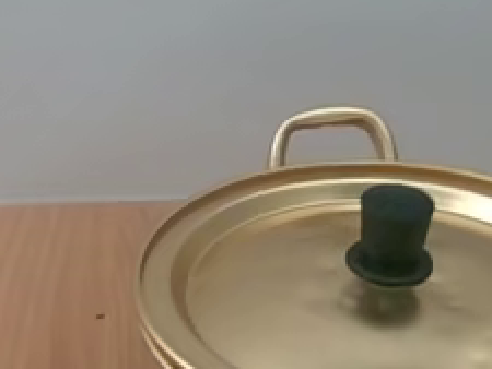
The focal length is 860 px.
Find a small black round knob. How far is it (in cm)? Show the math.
Pixel: (392, 256)
Edges: (388, 287), (391, 184)
Size in pixels = √((391 - 388)² + (287 - 184)²) = 103 px
True size ≈ 3.3 cm
Distance = focal length × true size / size in pixels = 860 × 3.3 / 103 = 27.6 cm
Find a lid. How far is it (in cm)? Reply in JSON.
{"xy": [381, 300], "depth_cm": 27.0}
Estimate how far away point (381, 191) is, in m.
0.28
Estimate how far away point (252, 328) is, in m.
0.27
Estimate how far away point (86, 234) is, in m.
0.47
